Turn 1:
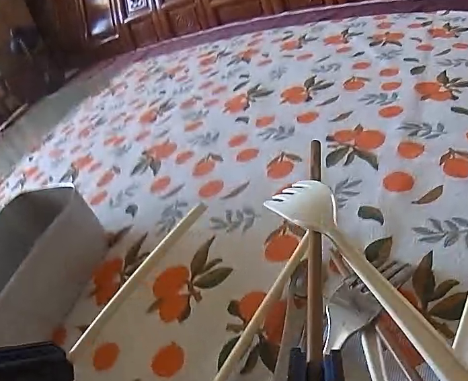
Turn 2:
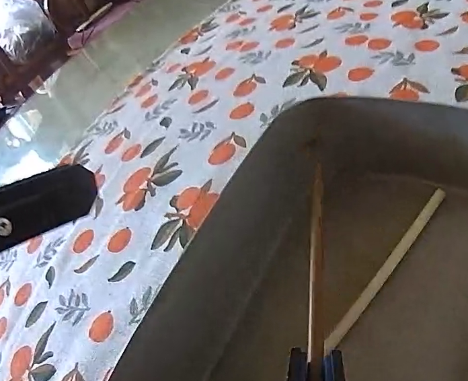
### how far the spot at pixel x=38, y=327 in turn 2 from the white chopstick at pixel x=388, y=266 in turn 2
24.1 centimetres

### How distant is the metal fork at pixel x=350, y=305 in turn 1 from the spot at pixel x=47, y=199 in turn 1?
28.8 centimetres

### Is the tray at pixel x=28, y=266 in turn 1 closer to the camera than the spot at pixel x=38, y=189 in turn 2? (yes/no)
No

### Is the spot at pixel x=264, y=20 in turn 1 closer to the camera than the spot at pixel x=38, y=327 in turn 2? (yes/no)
No

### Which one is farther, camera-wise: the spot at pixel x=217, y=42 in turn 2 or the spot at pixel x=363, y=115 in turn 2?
The spot at pixel x=217, y=42 in turn 2

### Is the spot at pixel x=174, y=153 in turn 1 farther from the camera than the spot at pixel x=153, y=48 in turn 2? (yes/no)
No

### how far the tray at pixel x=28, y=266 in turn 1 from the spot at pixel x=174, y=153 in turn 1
19.3 centimetres

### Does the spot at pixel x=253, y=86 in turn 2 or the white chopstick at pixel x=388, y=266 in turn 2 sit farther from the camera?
The spot at pixel x=253, y=86 in turn 2

